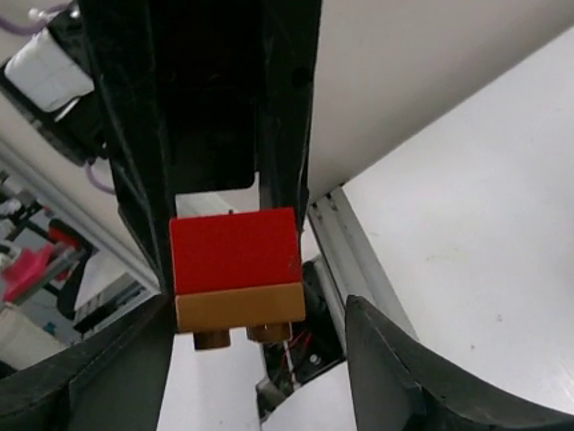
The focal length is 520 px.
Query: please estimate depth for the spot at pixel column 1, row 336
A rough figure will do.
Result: 99 centimeters
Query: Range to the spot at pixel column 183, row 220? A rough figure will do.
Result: 13 centimeters
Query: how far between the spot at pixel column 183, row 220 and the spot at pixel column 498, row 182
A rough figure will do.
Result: 61 centimeters
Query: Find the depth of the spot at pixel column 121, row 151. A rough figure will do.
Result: 19 centimeters
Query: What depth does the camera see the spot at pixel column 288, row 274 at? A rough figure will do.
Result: 13 centimeters
